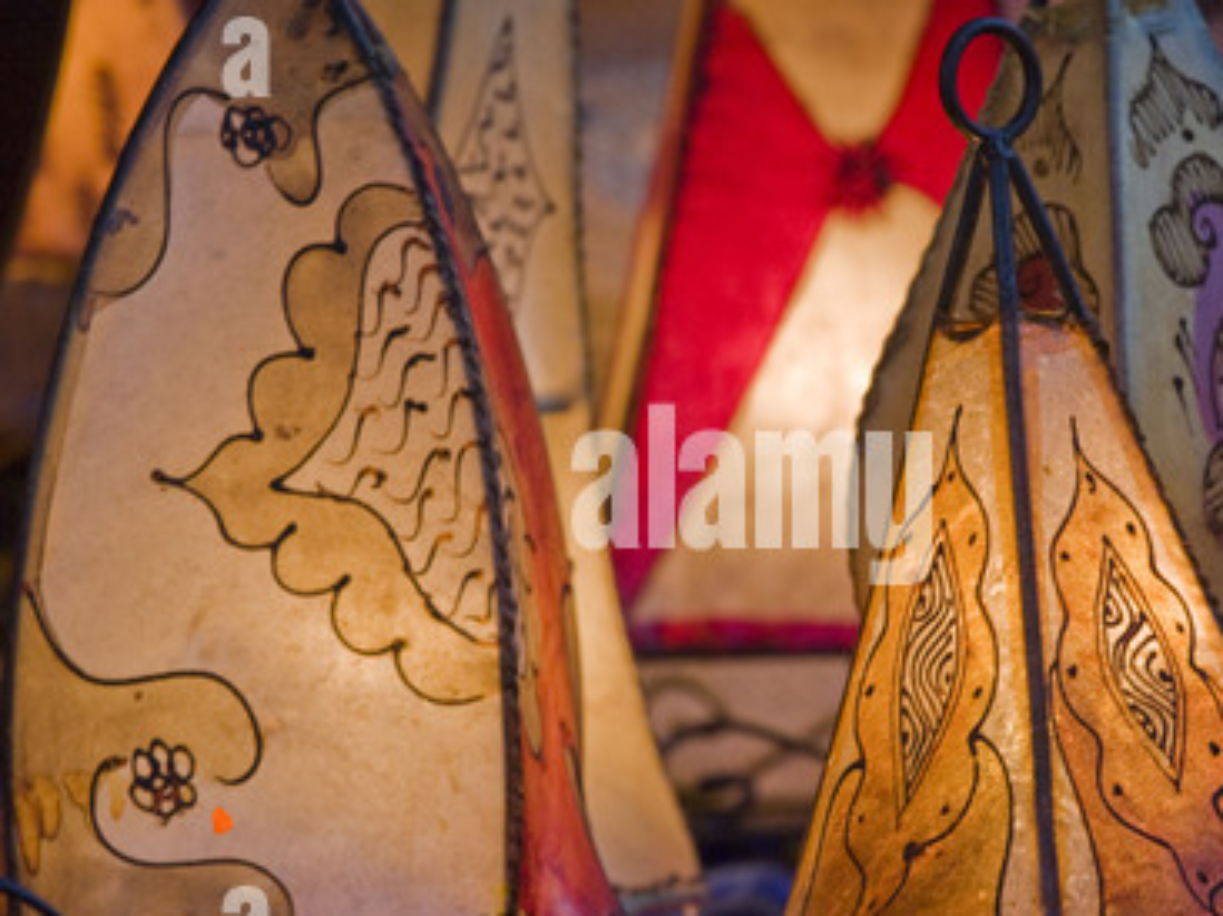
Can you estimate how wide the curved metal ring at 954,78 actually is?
approx. 2.7 centimetres
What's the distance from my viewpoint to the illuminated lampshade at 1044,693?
approx. 91.2 centimetres
